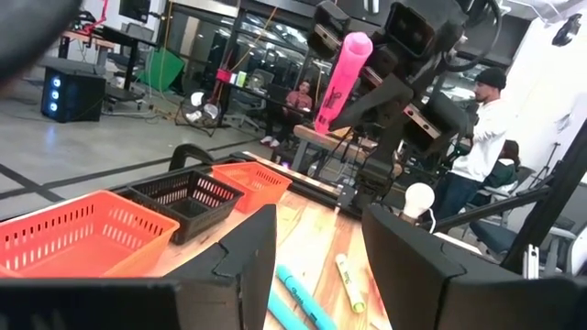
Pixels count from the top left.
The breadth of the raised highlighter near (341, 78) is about 0.7 inches.
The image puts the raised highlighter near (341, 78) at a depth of 8.2 inches.
